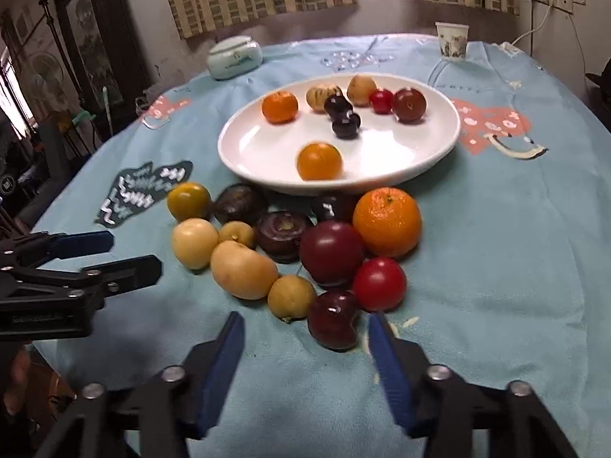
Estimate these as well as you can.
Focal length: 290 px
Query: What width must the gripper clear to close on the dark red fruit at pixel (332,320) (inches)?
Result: Roughly 1.1 inches.
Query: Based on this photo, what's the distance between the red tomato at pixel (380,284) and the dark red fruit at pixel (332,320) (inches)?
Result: Just about 1.3 inches.
